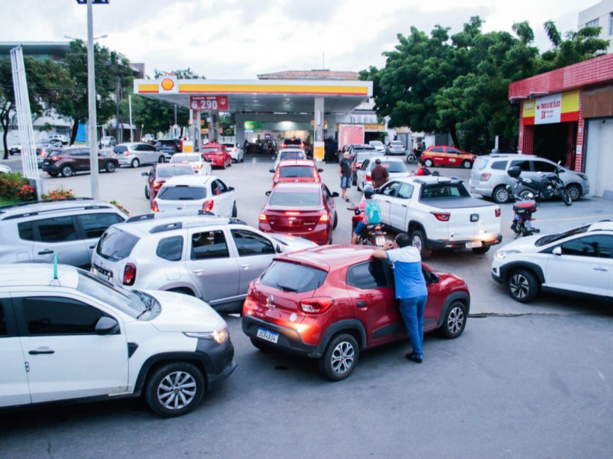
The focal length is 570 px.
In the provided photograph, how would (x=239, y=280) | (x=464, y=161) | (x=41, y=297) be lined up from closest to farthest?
(x=41, y=297)
(x=239, y=280)
(x=464, y=161)

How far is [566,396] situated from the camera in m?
6.44

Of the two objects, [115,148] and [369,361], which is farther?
[115,148]

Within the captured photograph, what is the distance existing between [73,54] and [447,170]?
38.4 metres

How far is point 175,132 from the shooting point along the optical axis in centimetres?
7541

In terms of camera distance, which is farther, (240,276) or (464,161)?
(464,161)

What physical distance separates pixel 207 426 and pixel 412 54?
137 ft

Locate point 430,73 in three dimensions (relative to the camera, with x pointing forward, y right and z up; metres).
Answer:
(40.49, 8.87, 11.17)

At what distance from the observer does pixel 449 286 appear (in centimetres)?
814

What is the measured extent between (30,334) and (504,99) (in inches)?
1099

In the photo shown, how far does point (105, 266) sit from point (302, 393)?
153 inches

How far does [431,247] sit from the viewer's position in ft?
40.6

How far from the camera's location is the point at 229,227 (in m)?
9.20

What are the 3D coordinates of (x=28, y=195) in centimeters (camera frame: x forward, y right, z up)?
(1816, -880, 107)

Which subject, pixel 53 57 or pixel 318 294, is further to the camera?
pixel 53 57

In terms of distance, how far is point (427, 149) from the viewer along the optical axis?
131 ft

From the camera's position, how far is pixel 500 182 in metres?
20.9

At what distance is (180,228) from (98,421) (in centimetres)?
355

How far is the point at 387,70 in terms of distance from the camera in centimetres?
4338

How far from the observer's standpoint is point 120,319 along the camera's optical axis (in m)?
5.69

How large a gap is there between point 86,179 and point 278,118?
3229 centimetres

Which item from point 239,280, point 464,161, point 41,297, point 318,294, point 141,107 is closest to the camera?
point 41,297

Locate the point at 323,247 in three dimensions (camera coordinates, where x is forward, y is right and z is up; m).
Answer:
(7.92, 0.24, -0.25)
